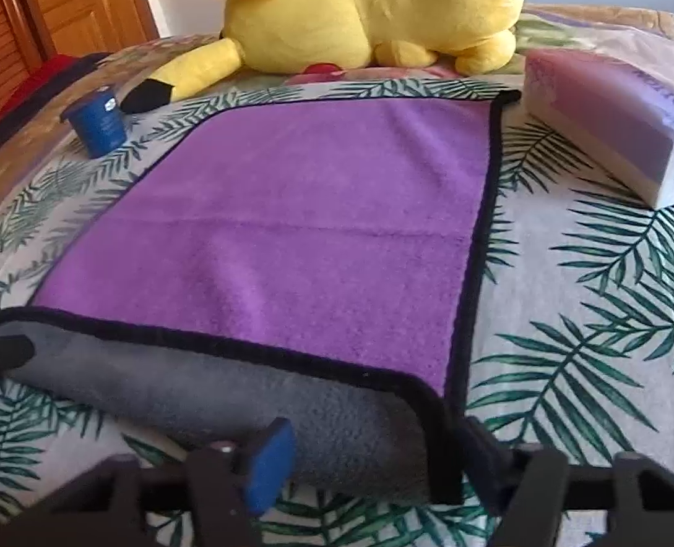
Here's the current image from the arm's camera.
Q: Locate a grey underside with one point.
A: (x=202, y=390)
Q: How far is the spot at (x=160, y=475) from where the picture was taken, in centimetres?
A: 8.2 centimetres
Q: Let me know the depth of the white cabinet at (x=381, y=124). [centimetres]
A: White cabinet not found
Q: What's the depth of the tissue pack in this frame, in centimetres?
A: 21.6 centimetres
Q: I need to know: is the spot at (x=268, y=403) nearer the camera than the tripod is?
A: Not in view
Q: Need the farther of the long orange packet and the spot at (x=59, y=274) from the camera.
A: Long orange packet not visible
